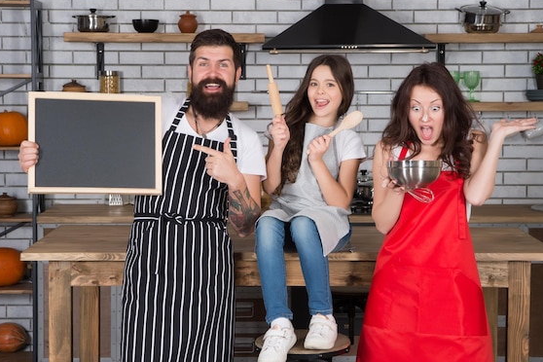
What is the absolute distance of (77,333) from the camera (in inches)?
206

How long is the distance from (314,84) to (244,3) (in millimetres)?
2672

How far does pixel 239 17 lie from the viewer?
5859 millimetres

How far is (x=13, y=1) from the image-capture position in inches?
216

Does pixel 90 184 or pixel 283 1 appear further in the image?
pixel 283 1

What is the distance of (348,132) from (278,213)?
0.42 meters

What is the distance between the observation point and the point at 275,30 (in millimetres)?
5878

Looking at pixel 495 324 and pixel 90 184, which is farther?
pixel 495 324

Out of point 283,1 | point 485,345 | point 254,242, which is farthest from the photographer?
point 283,1

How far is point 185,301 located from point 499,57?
358 centimetres

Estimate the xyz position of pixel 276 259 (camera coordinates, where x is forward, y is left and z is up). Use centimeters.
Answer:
(313, -2, -27)

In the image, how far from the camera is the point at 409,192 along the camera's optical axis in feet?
9.80

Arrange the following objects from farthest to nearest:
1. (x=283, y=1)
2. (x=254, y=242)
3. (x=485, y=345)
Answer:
(x=283, y=1) → (x=254, y=242) → (x=485, y=345)

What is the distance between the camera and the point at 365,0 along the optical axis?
5840mm

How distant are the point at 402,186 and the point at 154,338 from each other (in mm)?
954

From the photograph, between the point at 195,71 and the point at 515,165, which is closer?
the point at 195,71

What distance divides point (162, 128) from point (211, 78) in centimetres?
25

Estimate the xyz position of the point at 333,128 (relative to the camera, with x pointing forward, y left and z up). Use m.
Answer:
(3.39, -0.23, 0.19)

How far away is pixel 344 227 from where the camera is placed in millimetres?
3252

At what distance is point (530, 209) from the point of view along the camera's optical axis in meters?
5.64

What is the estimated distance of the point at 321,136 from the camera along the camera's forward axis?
125 inches

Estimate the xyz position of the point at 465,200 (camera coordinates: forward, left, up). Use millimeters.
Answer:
(3108, -665, -68)

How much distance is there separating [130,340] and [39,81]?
3.08m
